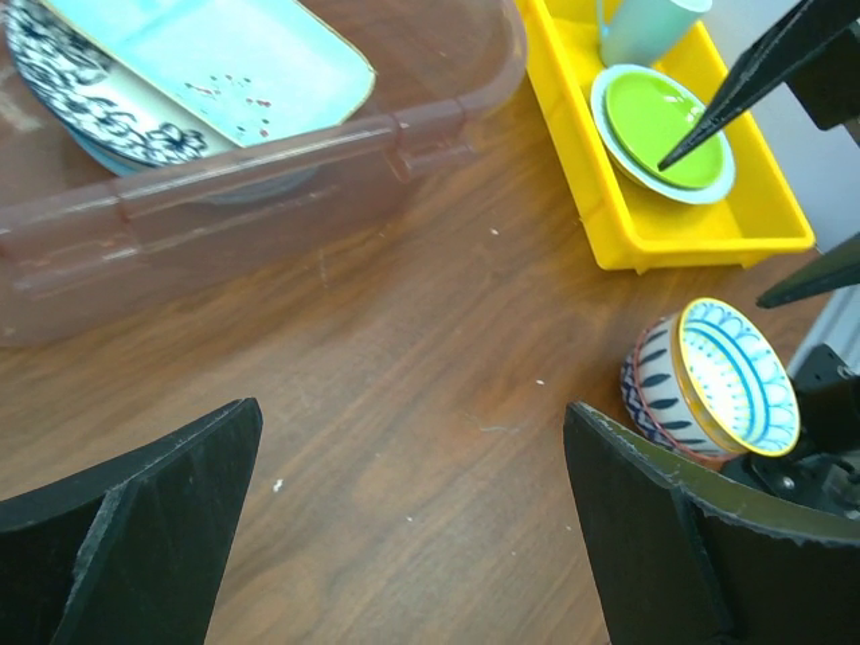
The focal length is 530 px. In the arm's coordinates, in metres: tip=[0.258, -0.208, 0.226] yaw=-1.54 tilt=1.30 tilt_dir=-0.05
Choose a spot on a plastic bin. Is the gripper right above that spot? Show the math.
Plastic bin: pixel (100, 247)
Going straight down, the gripper lands at: (320, 503)
Gap right in the picture ≈ -0.112 m
Gap up in the picture ≈ 0.075 m
Picture right, in the arm's axes = (cos(yaw), sin(yaw)) = (cos(-1.54), sin(-1.54)) = (0.031, -1.000)
Picture up, in the arm's axes = (-sin(yaw), cos(yaw)) = (1.000, 0.031)
Move = gap right × picture right + gap up × picture up = -0.112 × (0.031, -1.000) + 0.075 × (1.000, 0.031) = (0.072, 0.114) m
New position = tip + move = (0.258, -0.208) + (0.072, 0.114) = (0.330, -0.094) m
Distance to move = √(0.072² + 0.114²) = 0.135 m
Lined up (within 0.02 m)? 0.135 ≥ 0.02, so no
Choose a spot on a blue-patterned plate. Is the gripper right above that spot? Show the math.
Blue-patterned plate: pixel (94, 94)
Going straight down, the gripper lands at: (320, 503)
Gap right in the picture ≈ -0.176 m
Gap up in the picture ≈ 0.242 m
Picture right, in the arm's axes = (cos(yaw), sin(yaw)) = (cos(-1.54), sin(-1.54)) = (0.031, -1.000)
Picture up, in the arm's axes = (-sin(yaw), cos(yaw)) = (1.000, 0.031)
Move = gap right × picture right + gap up × picture up = -0.176 × (0.031, -1.000) + 0.242 × (1.000, 0.031) = (0.237, 0.184) m
New position = tip + move = (0.258, -0.208) + (0.237, 0.184) = (0.495, -0.024) m
Distance to move = √(0.237² + 0.184²) = 0.300 m
Lined up (within 0.02 m)? 0.300 ≥ 0.02, so no
